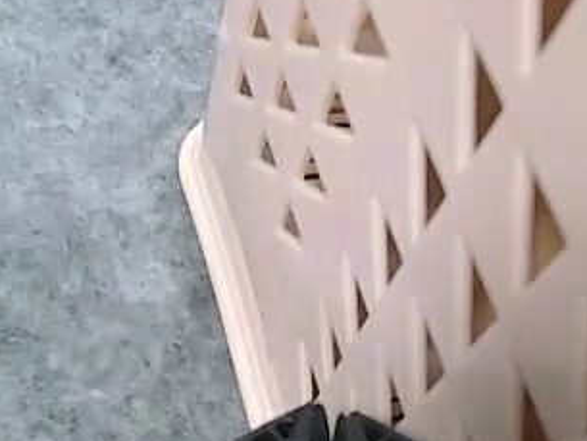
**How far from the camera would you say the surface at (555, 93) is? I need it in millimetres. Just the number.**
85

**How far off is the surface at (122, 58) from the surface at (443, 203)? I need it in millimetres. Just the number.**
140

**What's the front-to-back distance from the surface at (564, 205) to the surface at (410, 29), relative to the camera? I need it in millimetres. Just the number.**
25

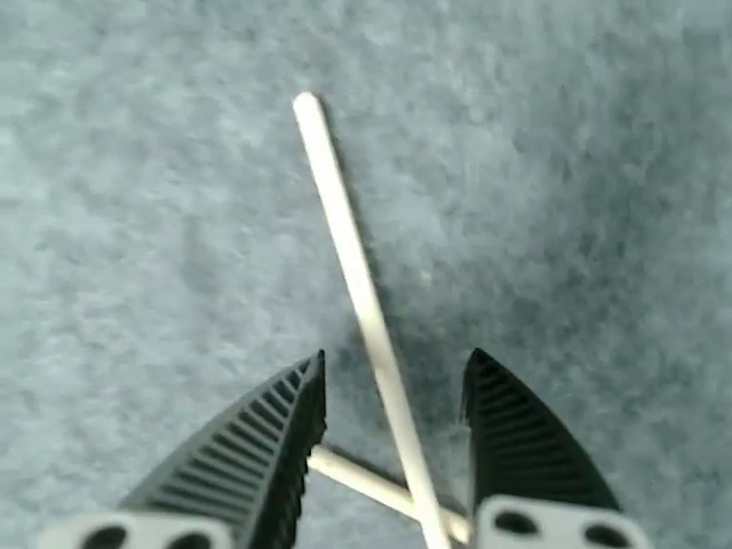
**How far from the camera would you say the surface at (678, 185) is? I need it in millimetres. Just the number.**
126

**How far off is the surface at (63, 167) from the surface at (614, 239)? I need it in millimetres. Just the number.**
135

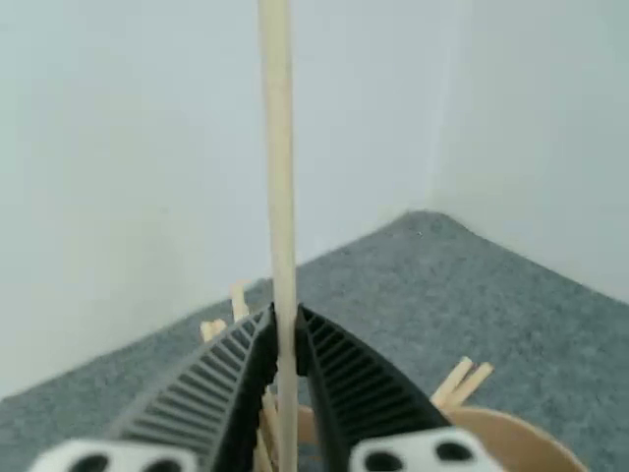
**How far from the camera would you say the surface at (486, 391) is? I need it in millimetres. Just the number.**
411

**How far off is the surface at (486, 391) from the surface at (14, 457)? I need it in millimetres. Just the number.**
400

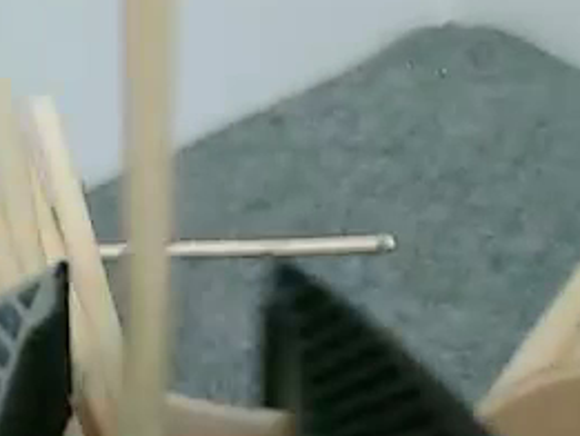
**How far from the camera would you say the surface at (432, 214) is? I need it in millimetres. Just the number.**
511

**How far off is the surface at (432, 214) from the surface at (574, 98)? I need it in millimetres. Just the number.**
157

